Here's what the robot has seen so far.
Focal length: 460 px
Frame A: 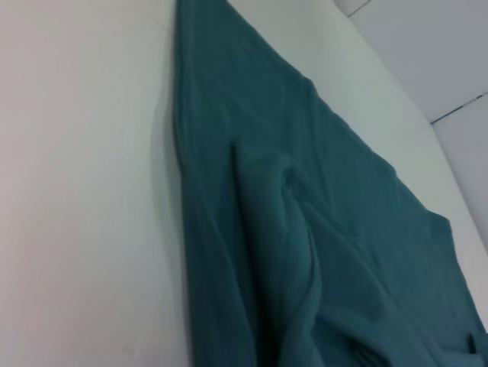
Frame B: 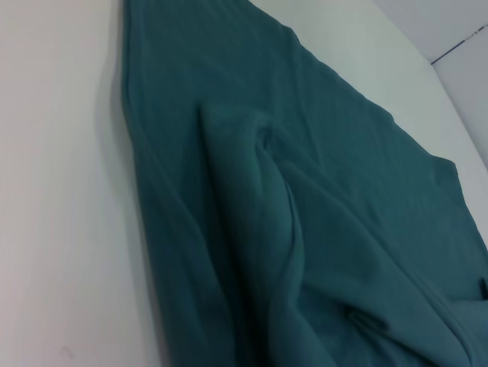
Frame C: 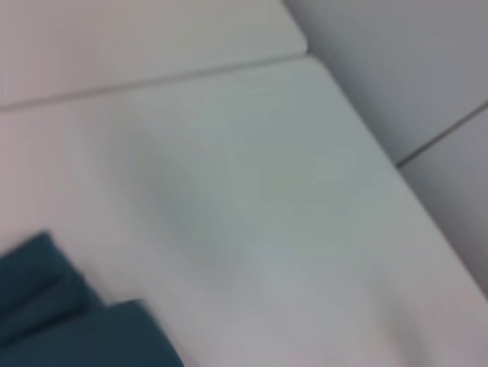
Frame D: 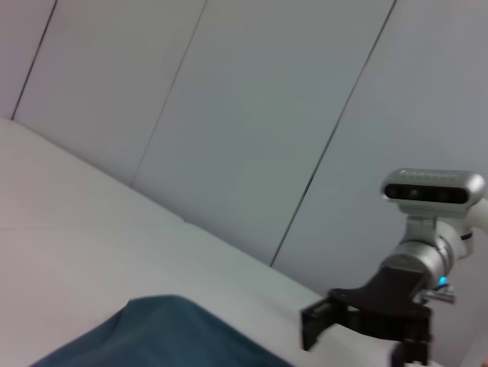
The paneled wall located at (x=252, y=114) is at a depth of 0.979 meters.
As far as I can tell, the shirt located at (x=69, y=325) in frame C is 0.309 meters from the camera.
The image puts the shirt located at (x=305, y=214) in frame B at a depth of 0.302 meters.
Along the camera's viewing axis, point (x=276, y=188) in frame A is 0.325 meters out.
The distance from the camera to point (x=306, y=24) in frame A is 0.642 meters.
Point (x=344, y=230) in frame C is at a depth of 0.505 meters.
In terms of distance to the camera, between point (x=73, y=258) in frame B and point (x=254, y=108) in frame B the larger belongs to point (x=254, y=108) in frame B.
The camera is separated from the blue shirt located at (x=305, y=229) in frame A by 0.319 meters.
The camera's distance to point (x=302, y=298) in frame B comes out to 0.263 meters.
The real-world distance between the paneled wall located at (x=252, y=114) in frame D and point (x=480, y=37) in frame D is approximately 0.441 meters.
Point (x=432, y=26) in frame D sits 0.855 meters from the camera.
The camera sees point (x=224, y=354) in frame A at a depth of 0.211 meters.
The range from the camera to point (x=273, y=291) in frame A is 0.259 meters.
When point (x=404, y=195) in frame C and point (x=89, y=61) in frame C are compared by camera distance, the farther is point (x=404, y=195) in frame C.
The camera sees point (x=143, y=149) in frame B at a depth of 0.230 meters.
